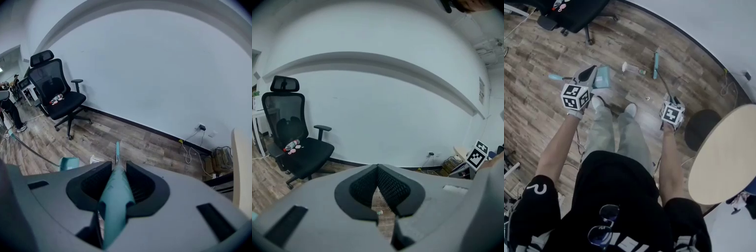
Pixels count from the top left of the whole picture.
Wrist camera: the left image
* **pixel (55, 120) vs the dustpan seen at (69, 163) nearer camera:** dustpan seen at (69, 163)
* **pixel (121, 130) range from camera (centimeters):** 107.0
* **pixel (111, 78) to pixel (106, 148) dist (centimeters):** 82.0
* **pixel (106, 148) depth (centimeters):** 87.9
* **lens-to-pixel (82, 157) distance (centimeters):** 76.6
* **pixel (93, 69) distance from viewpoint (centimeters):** 71.4
